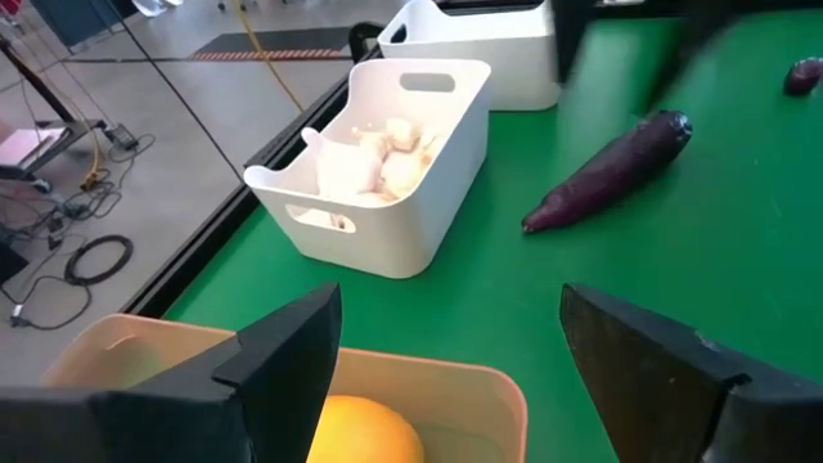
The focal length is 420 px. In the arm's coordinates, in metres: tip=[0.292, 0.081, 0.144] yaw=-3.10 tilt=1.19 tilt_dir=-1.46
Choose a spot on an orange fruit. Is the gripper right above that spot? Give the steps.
Orange fruit: pixel (364, 435)
Spot straight below the gripper: below the image
Offset right in the image: about -0.052 m
Offset up in the image: about 0.012 m
Image right, in the arm's axes = (cos(yaw), sin(yaw)) = (cos(-3.10), sin(-3.10)) = (-0.999, -0.042)
Image up, in the arm's axes = (-sin(yaw), cos(yaw)) = (0.042, -0.999)
Move = offset right * image right + offset up * image up = -0.052 * (-0.999, -0.042) + 0.012 * (0.042, -0.999) = (0.052, -0.010) m
Goal = tip + move = (0.292, 0.081) + (0.052, -0.010) = (0.344, 0.071) m
Length of the move = sqrt(0.052^2 + (-0.010)^2) = 0.053 m
Lined up (within 0.02 m)? 0.053 >= 0.02, so no
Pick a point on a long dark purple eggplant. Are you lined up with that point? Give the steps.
Long dark purple eggplant: pixel (635, 156)
Spot straight below the gripper: below the image
Offset right in the image: about 0.142 m
Offset up in the image: about 0.205 m
Image right, in the arm's axes = (cos(yaw), sin(yaw)) = (cos(-3.10), sin(-3.10)) = (-0.999, -0.042)
Image up, in the arm's axes = (-sin(yaw), cos(yaw)) = (0.042, -0.999)
Move = offset right * image right + offset up * image up = 0.142 * (-0.999, -0.042) + 0.205 * (0.042, -0.999) = (-0.133, -0.211) m
Goal = tip + move = (0.292, 0.081) + (-0.133, -0.211) = (0.159, -0.130) m
Length of the move = sqrt((-0.133)^2 + (-0.211)^2) = 0.249 m
Lined up (within 0.02 m)? 0.249 >= 0.02, so no
